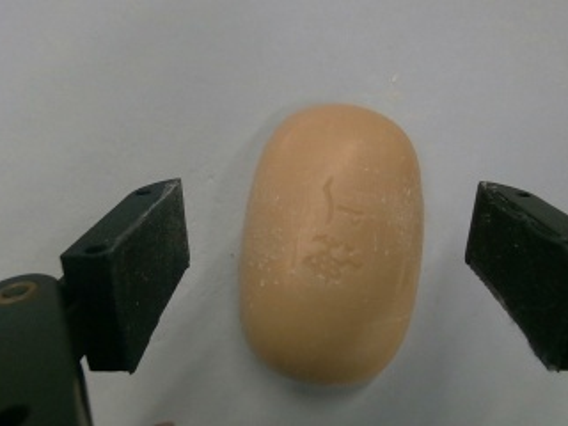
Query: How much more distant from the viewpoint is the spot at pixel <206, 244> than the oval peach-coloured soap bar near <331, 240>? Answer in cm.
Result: I'd say 2.9 centimeters.
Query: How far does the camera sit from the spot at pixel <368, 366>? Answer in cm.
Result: 11.7 centimeters.
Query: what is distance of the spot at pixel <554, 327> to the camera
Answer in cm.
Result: The depth is 7.3 centimeters.
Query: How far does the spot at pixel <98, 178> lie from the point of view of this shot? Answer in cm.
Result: The depth is 14.9 centimeters.
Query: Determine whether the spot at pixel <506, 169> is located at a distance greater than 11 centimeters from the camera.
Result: yes
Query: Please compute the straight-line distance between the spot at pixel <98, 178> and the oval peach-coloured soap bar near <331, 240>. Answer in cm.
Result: Around 9.3 centimeters.
